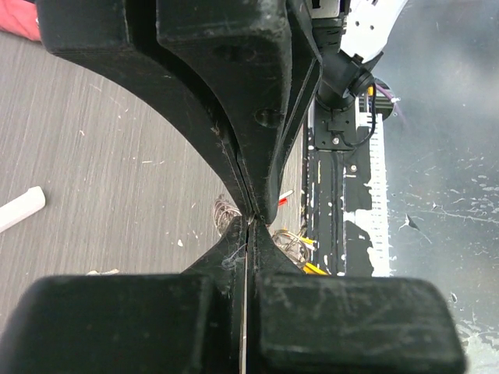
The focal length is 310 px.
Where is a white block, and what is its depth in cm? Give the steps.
Pixel: (28, 202)
Edge pixels: (14, 199), (25, 217)
Size in pixels = √((25 − 14)² + (217 − 199)²) = 21 px
Real size ≈ 3.4 cm
Depth = focal length × real size ÷ size in pixels = 310 × 3.4 ÷ 21 = 50.2 cm
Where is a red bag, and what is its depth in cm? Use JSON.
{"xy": [18, 13], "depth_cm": 56.9}
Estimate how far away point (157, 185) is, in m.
0.514
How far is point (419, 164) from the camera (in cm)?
50.4
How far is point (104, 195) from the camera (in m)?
0.514
